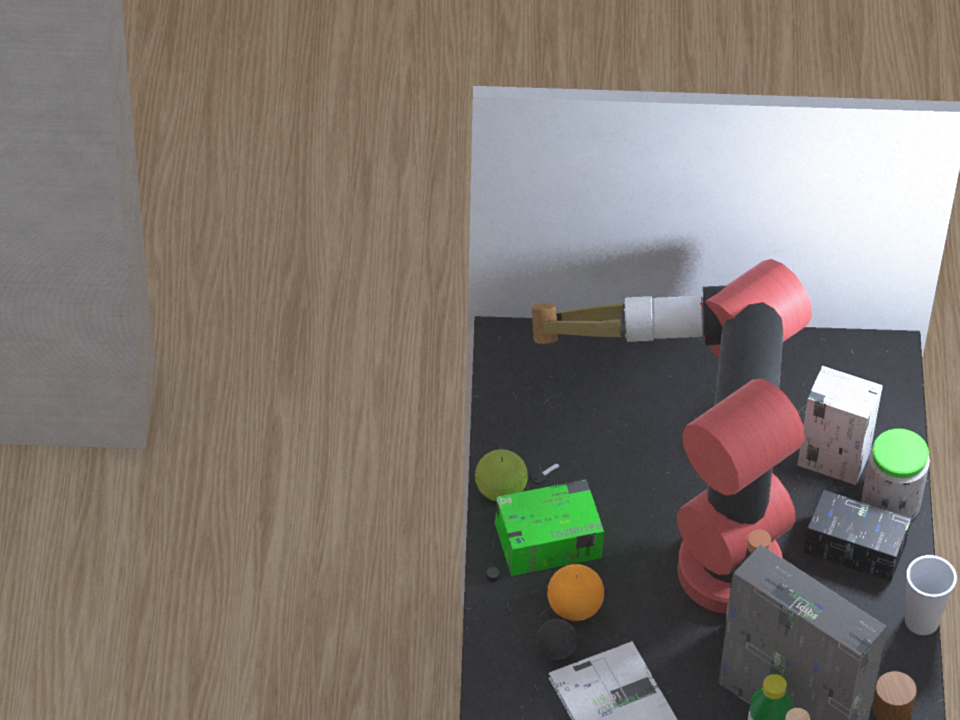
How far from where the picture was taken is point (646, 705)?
4621 millimetres

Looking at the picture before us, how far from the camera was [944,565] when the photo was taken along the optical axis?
466.0cm

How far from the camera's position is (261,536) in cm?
572.8

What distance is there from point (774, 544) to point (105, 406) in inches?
56.49

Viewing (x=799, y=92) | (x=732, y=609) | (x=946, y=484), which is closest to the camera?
(x=732, y=609)

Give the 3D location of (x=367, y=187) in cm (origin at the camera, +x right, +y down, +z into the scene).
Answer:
(-20.3, -31.1, 620.4)

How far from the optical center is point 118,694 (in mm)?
5533

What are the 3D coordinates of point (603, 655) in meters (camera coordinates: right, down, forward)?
(0.168, 0.401, 4.668)

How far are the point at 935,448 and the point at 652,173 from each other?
1276mm

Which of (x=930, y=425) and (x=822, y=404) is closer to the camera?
(x=822, y=404)

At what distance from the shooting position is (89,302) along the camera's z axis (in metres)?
5.522

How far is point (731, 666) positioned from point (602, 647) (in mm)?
191

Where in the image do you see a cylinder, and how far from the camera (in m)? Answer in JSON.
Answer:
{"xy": [894, 697], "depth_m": 4.589}

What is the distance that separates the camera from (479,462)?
4817 mm

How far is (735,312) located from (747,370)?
0.514ft

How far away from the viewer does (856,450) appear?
4.806 meters

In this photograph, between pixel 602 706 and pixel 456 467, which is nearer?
pixel 602 706

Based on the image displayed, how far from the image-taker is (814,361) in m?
5.003
